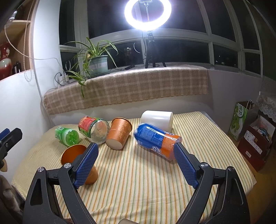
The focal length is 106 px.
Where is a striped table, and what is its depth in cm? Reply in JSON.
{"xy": [138, 189], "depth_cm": 18.1}
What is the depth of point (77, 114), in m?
0.503
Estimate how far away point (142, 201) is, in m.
0.154
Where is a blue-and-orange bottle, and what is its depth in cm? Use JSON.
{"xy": [157, 139], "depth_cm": 23.8}
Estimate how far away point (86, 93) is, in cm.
45.0
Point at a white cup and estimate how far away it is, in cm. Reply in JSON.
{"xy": [157, 119], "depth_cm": 30.7}
